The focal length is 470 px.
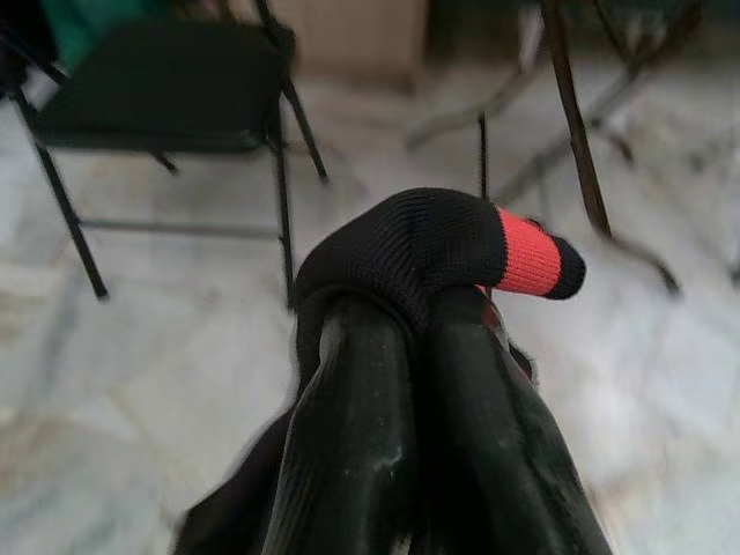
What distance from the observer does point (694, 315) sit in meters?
0.941

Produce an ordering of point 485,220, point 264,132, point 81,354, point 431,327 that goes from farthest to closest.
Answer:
point 81,354
point 264,132
point 485,220
point 431,327

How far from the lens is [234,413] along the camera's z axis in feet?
2.702

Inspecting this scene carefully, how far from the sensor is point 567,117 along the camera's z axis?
29.55 inches

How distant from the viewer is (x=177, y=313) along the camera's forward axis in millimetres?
943

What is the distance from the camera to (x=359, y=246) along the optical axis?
0.082 metres

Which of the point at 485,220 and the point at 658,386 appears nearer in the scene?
the point at 485,220

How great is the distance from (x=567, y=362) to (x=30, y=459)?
96.2 centimetres

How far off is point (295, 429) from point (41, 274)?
119.0cm

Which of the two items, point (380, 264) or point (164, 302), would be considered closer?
point (380, 264)

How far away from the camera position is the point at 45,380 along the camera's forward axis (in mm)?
867

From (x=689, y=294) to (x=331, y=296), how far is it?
1.109 meters

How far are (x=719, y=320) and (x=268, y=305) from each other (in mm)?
900

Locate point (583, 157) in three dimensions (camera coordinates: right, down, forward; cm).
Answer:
(34.9, -19.9, 78.6)

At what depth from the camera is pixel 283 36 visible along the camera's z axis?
85.3 cm

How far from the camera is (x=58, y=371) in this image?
87.5 centimetres

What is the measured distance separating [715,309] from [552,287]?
1.063m

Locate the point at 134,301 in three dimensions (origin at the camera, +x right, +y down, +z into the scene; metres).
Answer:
(-0.493, 0.050, 0.965)

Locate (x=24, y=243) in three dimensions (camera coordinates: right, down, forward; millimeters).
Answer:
(-805, -78, 1078)

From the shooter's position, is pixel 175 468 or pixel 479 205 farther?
pixel 175 468

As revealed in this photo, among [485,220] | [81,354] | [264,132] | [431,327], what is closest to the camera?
[431,327]

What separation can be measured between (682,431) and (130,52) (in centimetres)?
117.7

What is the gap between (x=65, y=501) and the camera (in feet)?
2.501
